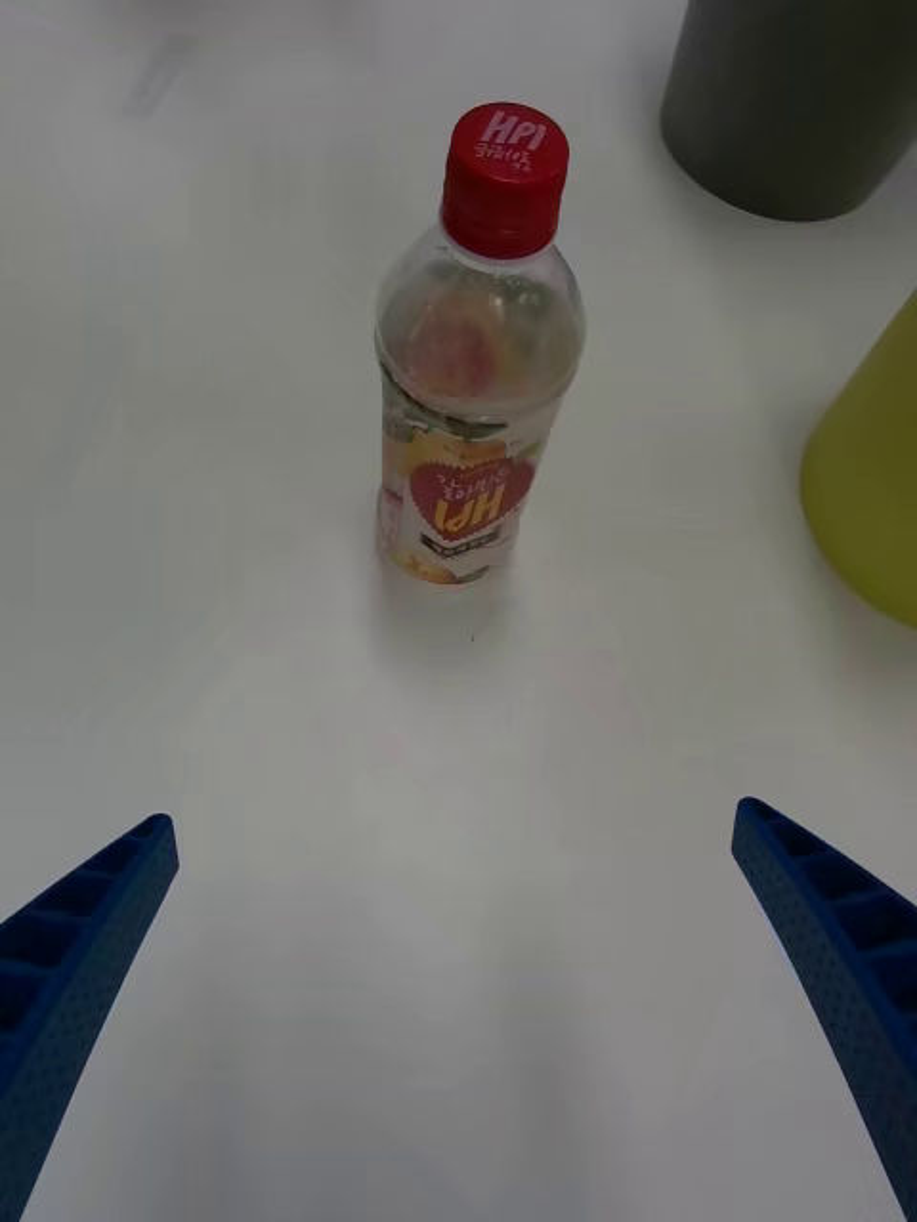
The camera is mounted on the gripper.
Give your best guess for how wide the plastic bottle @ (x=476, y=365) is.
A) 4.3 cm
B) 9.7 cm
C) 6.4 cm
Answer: C
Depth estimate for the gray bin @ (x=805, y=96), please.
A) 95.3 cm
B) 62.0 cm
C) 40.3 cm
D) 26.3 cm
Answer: C
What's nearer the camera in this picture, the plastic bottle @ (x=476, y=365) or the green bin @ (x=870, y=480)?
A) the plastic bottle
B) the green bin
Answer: A
